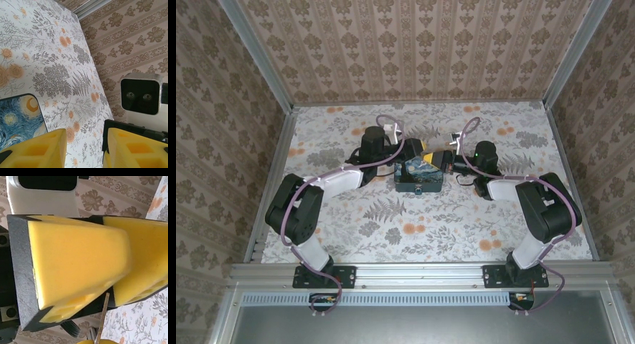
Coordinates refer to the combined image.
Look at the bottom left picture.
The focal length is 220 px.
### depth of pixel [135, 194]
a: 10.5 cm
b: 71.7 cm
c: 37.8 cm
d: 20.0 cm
b

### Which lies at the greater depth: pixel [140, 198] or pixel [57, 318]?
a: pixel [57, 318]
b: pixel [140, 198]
b

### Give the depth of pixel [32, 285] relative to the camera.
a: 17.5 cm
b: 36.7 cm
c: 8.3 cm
c

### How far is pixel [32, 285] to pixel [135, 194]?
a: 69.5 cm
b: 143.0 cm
a

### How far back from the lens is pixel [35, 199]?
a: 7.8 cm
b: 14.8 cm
b

